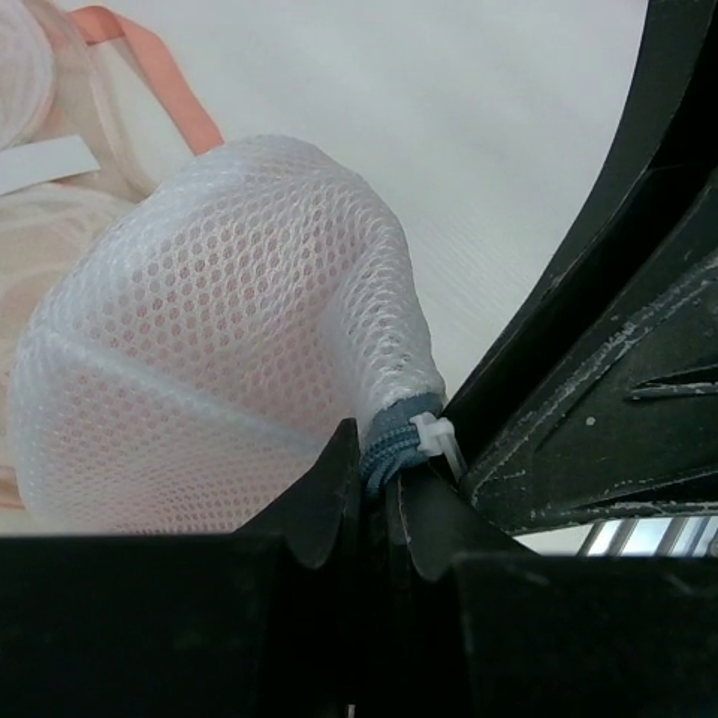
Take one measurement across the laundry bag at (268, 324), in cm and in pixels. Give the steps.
True span ≈ 10.8 cm
Edge pixels: (10, 404), (413, 280)
Span in pixels = √((413 − 10)² + (404 − 280)²) = 422 px
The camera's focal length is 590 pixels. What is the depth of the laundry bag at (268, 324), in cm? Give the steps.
Depth = focal length × true span ÷ span in pixels = 590 × 10.8 ÷ 422 = 15.1 cm
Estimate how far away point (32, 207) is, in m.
0.30
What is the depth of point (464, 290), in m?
0.38
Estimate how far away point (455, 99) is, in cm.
41.0
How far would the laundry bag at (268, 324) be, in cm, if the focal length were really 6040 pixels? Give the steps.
Depth = focal length × true span ÷ span in pixels = 6040 × 10.8 ÷ 422 = 154.6 cm
